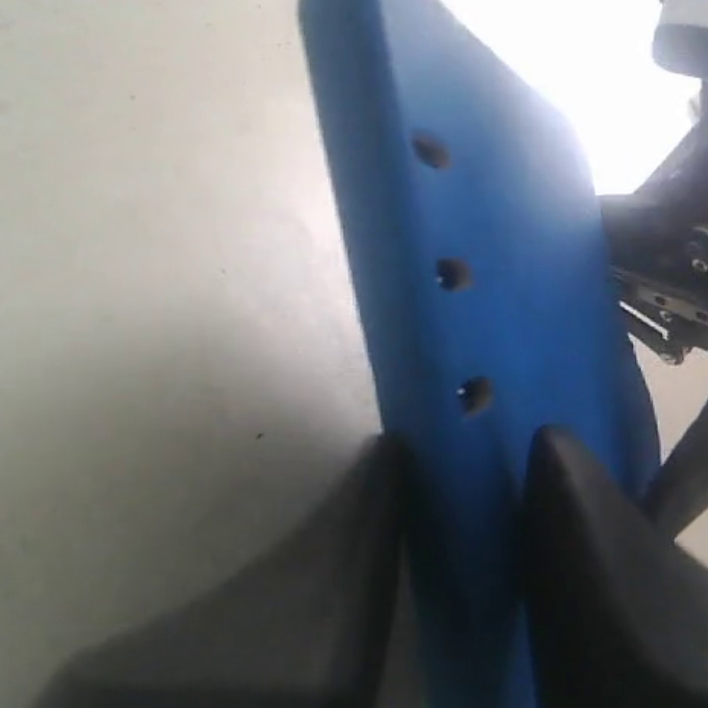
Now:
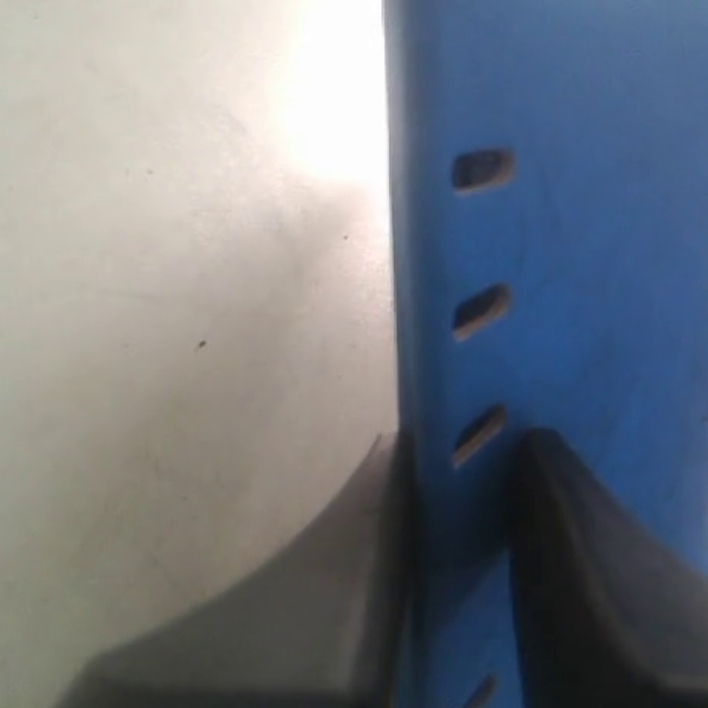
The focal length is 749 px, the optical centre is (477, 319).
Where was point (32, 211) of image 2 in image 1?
[121, 308]
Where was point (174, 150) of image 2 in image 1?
[246, 251]
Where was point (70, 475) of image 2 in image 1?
[138, 561]
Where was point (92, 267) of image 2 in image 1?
[169, 361]
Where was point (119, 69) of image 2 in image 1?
[203, 176]
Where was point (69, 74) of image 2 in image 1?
[159, 181]
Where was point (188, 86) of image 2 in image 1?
[261, 192]
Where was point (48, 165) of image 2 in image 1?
[136, 265]
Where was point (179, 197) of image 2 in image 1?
[247, 295]
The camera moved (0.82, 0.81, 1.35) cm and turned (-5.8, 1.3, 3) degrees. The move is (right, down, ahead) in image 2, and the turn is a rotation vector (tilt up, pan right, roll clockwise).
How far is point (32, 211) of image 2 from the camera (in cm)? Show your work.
In image 1: (121, 308)
Lens distortion: small
With the camera's turn undone = (121, 308) rotated by (5.8, -1.3, -3) degrees = (96, 251)
Disparity in x = 96 - 32 = 64 px
Pixels from centre = 96 - 477 = -381 px
Depth = (focal length · move right - pixels from centre · move ahead) / disparity = (749 · 0.82 - (-381) · 1.35) / 64 = (614.18 - (-514.35)) / 64 = 1128.53 / 64 = 17.6 cm
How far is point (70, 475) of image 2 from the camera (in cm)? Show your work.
In image 1: (138, 561)
Lens distortion: small
With the camera's turn undone = (138, 561) rotated by (5.8, -1.3, -3) degrees = (138, 499)
Disparity in x = 138 - 70 = 68 px
Pixels from centre = 138 - 477 = -339 px
Depth = (focal length · move right - pixels from centre · move ahead) / disparity = (749 · 0.82 - (-339) · 1.35) / 68 = (614.18 - (-457.65)) / 68 = 1071.83 / 68 = 15.8 cm
